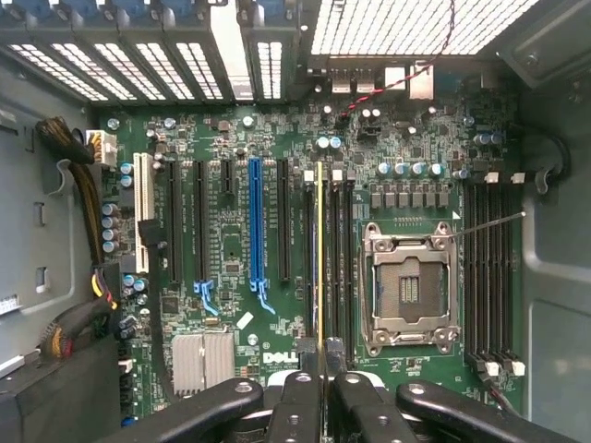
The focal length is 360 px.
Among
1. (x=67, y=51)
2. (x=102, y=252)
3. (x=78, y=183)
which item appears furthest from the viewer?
(x=102, y=252)

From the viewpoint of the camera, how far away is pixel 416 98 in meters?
0.250

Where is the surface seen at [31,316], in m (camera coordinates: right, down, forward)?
(-0.148, 0.051, 0.202)

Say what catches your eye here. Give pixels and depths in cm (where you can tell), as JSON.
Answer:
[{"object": "CPU socket", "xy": [408, 291], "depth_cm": 27.8}, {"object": "ram", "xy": [320, 250]}]

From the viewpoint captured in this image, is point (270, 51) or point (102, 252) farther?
point (102, 252)

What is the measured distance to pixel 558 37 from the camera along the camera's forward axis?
0.193 m

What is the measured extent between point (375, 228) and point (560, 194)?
0.129 metres

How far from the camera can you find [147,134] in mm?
260

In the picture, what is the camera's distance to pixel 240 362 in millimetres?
277

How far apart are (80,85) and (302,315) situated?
217 millimetres

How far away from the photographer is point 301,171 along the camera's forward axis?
276mm

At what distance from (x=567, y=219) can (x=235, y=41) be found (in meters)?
0.243

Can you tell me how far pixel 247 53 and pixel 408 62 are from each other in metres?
0.120

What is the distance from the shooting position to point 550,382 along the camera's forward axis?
260 mm

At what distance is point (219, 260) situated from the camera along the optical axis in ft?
0.902

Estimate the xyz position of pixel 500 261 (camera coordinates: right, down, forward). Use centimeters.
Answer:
(16.1, 2.8, 28.2)

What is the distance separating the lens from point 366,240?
0.277 meters

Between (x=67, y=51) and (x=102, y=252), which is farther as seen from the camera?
(x=102, y=252)
